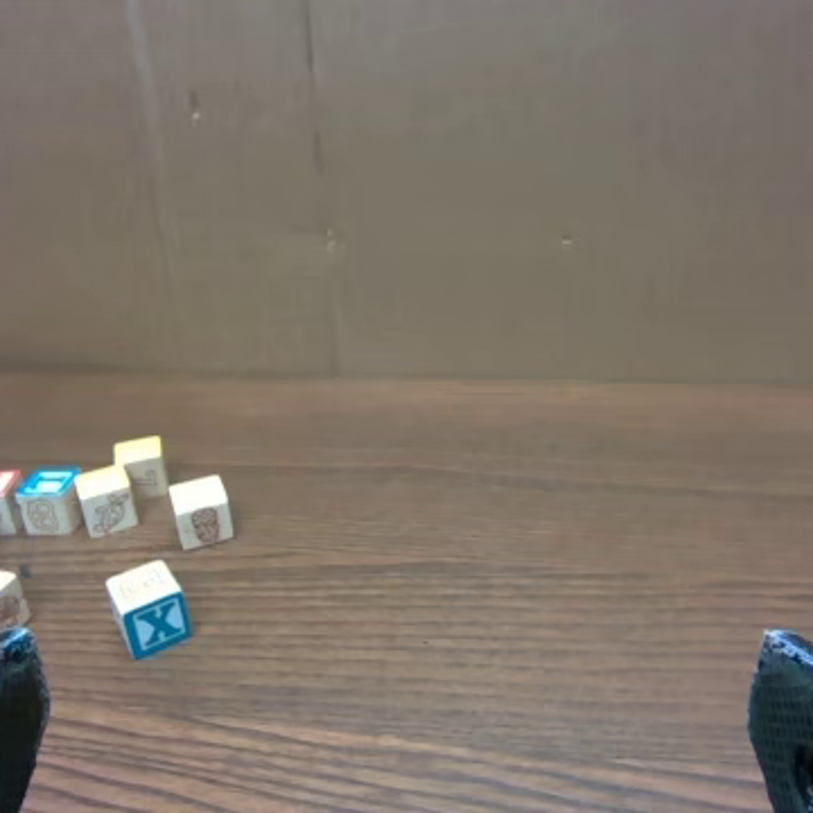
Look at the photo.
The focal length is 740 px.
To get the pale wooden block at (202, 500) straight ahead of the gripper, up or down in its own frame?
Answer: Move the gripper down.
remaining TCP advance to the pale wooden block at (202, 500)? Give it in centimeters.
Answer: Something like 29.5cm.
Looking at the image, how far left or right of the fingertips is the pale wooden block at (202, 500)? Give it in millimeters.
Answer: 114mm left.
